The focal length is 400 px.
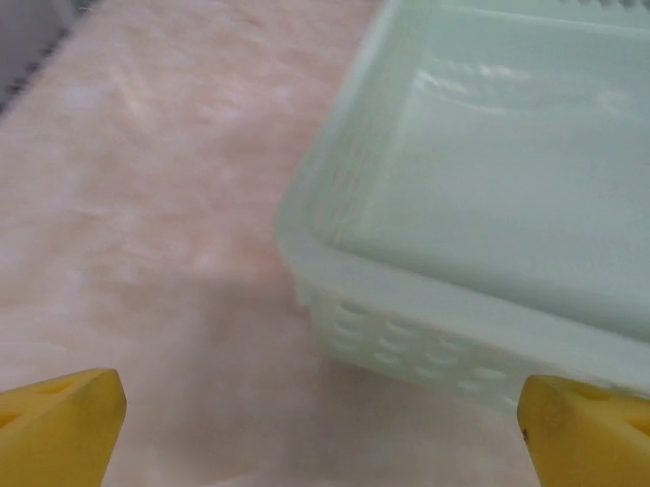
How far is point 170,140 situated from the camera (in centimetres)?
25.9

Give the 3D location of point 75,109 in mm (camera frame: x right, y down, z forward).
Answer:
(-172, -98, 281)

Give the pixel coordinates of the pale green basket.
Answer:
(406, 340)

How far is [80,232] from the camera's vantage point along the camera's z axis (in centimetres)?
22.1

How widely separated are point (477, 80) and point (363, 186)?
13.5 centimetres

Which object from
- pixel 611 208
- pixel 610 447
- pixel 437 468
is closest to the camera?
pixel 610 447

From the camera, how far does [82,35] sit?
336 mm

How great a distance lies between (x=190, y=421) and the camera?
0.17 m

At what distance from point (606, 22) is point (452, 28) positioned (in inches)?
4.04

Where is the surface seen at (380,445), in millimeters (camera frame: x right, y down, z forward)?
(24, 78, 156)

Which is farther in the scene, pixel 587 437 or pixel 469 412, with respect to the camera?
pixel 469 412

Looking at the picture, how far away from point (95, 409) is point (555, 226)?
21.6 cm

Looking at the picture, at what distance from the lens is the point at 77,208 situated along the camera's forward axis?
23.1cm

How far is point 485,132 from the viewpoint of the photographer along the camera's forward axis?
247 mm

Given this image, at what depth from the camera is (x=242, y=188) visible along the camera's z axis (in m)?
0.23

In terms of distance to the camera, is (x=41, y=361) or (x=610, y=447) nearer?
(x=610, y=447)

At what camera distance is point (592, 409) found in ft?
0.24

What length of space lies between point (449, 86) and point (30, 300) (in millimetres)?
281
